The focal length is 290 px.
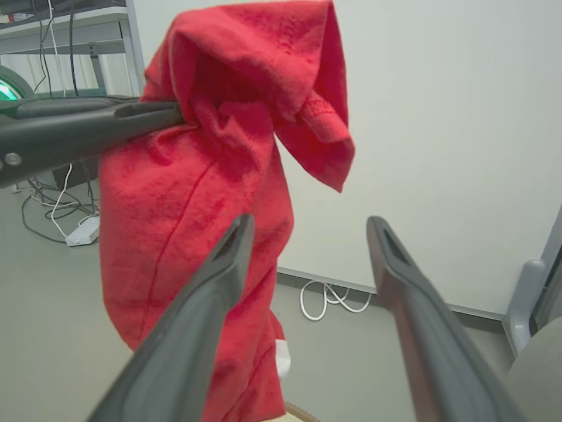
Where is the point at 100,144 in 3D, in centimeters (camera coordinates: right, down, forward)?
(-7.3, -2.7, 12.2)

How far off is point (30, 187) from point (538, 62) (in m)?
2.232

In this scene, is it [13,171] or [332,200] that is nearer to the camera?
[13,171]

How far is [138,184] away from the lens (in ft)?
0.391

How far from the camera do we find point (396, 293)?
0.077 metres

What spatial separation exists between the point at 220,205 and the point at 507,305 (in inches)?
30.09

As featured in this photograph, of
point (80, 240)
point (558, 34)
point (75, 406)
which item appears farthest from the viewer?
point (80, 240)

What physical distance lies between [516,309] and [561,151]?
0.364m

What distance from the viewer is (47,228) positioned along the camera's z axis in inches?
50.94

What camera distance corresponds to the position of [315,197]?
2.295ft

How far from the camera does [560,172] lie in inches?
18.12

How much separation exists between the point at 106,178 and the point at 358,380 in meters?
0.649

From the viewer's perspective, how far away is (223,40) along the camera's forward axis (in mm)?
102

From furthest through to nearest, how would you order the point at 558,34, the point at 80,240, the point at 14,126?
the point at 80,240 → the point at 558,34 → the point at 14,126

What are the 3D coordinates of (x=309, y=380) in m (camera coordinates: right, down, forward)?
(0.062, 0.363, 0.608)

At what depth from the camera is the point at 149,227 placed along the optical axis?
0.390 ft

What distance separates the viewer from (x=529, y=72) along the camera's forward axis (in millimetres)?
427

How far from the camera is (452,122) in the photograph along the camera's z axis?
509 mm

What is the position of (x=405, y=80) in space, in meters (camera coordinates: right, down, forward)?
(0.235, -0.248, 0.516)

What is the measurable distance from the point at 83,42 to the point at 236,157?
120.4 centimetres

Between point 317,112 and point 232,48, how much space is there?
0.037 m

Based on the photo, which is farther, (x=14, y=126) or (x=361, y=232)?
(x=361, y=232)

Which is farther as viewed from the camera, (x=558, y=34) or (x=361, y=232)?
(x=361, y=232)
